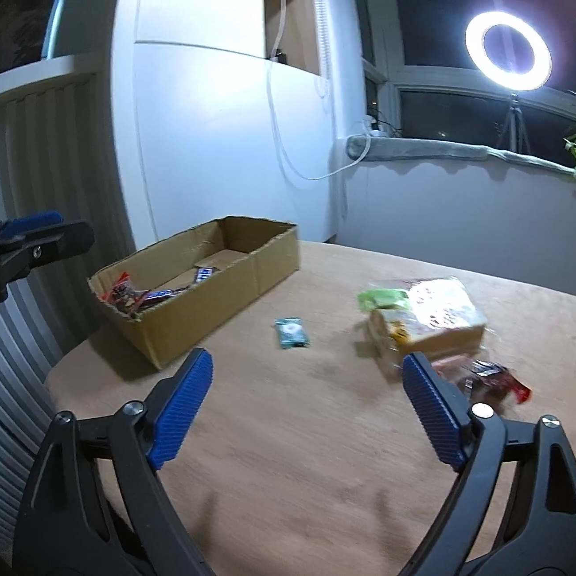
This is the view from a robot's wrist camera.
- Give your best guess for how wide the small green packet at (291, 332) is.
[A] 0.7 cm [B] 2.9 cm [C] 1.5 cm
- [B]
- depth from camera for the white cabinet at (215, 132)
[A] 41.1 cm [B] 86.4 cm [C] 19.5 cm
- [A]
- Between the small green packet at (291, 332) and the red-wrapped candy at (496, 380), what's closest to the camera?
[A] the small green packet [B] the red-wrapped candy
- [B]
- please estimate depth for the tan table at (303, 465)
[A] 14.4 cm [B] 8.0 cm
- [A]
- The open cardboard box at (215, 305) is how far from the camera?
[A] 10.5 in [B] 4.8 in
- [A]
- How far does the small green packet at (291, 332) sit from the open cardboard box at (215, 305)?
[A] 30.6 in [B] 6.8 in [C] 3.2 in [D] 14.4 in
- [C]
